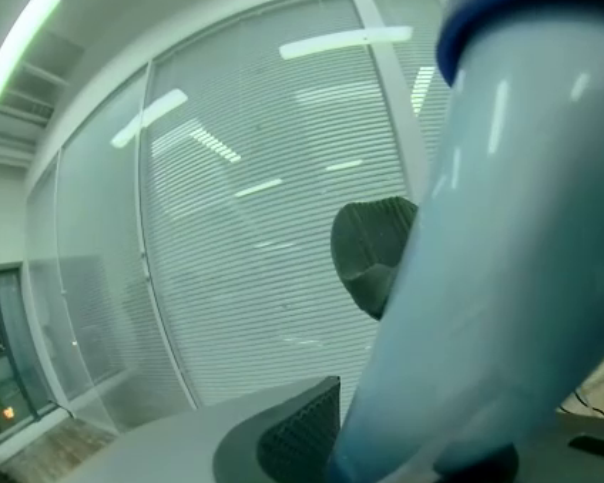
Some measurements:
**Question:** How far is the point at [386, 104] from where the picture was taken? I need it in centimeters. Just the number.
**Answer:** 72.0

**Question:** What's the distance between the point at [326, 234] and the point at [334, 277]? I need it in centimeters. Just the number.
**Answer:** 15.6

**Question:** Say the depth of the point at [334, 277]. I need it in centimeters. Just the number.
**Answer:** 75.5

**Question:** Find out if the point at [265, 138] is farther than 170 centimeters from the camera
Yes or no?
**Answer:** No.

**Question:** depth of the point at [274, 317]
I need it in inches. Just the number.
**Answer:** 32.2

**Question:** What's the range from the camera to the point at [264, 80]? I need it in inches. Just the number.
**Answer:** 34.0

